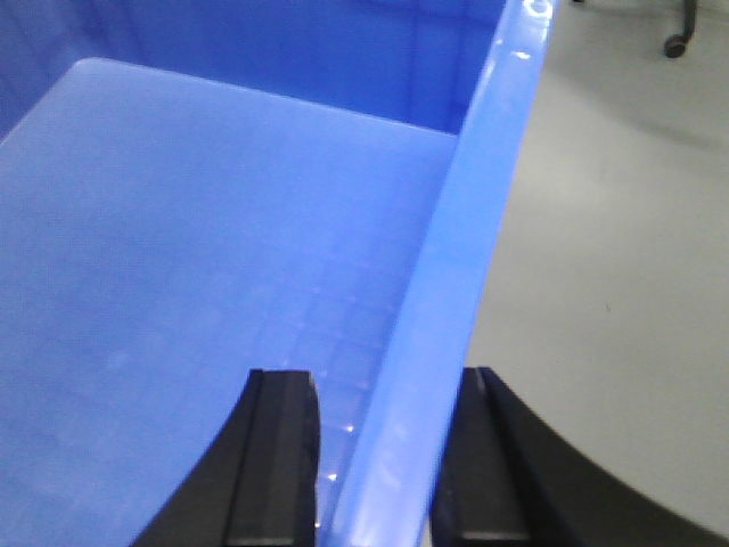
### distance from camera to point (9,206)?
31.1 centimeters

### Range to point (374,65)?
36.3 centimeters

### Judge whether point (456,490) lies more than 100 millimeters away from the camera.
no

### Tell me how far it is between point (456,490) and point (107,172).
31.6 centimeters

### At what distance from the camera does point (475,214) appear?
13.1 centimeters

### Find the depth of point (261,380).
11.0 centimeters

